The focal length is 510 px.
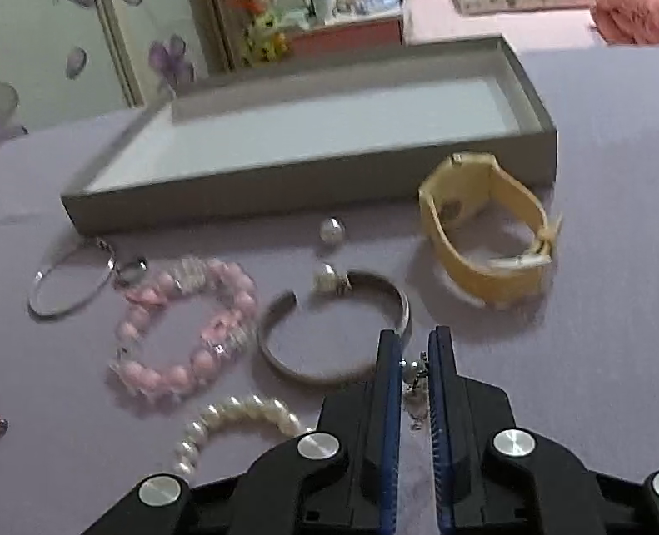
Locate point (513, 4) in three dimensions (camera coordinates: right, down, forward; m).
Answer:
(0.631, -0.933, 1.570)

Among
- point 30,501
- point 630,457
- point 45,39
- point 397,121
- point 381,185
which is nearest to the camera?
point 630,457

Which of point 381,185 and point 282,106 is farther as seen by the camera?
point 282,106

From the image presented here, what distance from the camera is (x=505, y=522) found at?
0.204 feet

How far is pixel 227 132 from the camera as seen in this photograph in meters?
0.430

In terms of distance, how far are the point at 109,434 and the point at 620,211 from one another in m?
0.271

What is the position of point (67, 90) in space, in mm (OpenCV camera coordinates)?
(-777, -480, 1291)

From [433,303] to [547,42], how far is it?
1390 mm

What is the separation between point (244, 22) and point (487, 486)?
92.50 inches

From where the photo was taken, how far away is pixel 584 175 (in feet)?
0.882

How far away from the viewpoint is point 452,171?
0.237 metres

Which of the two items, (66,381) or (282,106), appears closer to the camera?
(66,381)

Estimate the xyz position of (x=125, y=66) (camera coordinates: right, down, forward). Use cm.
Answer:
(-71.0, -64.5, 154.6)

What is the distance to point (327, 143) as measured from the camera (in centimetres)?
36.9

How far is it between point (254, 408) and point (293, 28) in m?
2.025

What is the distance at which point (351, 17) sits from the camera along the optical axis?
6.156 ft

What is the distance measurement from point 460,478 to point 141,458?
0.163m

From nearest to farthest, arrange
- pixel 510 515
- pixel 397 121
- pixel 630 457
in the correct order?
pixel 510 515
pixel 630 457
pixel 397 121

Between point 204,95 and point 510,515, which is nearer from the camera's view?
point 510,515

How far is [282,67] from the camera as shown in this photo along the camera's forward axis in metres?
0.455

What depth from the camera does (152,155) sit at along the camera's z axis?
43.4 cm

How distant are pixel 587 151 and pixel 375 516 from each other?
0.289m

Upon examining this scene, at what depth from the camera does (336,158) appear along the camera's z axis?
275mm
